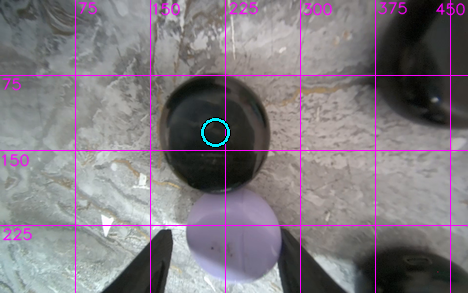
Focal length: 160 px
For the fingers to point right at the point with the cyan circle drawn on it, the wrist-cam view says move up.
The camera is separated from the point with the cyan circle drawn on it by 6 centimetres.
